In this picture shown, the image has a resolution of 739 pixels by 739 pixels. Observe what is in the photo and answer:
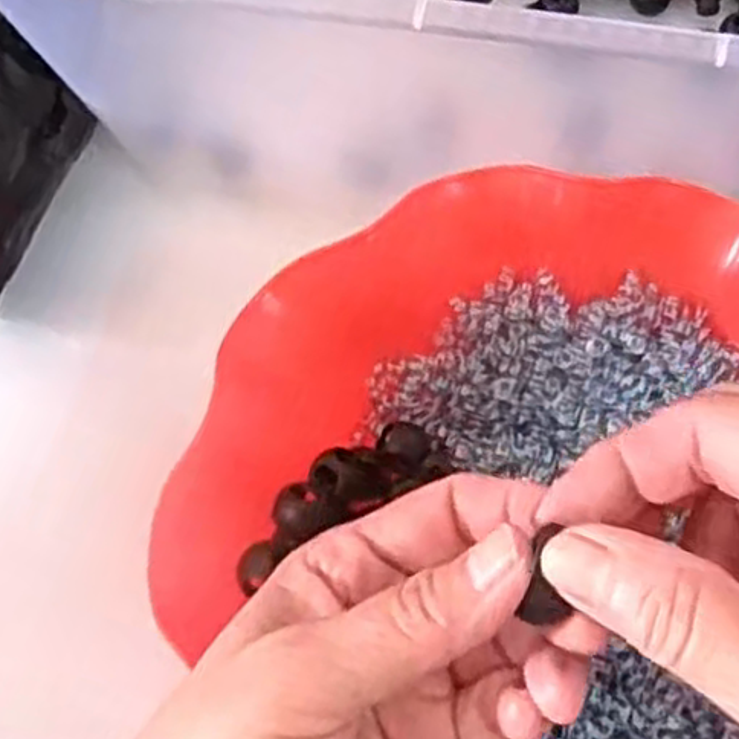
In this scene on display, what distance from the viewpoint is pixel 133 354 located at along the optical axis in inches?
15.17

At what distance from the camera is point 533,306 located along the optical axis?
0.33m

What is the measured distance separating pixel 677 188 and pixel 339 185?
14.1 centimetres

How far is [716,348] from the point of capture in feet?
1.04

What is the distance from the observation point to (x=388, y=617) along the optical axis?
0.22 metres

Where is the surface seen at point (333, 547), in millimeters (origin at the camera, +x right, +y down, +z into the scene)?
(-8, 43, 255)

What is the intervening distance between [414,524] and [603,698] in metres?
0.09

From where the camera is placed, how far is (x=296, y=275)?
31.5 centimetres

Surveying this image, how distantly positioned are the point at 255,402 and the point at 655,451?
5.74 inches

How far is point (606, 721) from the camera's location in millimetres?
293

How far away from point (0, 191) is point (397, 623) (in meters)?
0.22

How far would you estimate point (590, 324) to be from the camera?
1.076 ft

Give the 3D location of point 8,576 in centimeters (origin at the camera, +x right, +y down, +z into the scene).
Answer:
(-12.2, 6.9, 36.7)

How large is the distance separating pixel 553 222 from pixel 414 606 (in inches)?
6.03

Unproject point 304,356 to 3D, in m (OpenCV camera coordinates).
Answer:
(-0.019, -0.005, 0.321)

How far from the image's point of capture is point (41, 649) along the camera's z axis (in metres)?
0.36

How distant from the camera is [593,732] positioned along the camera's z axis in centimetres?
29.2

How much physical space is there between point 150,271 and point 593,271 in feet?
0.56
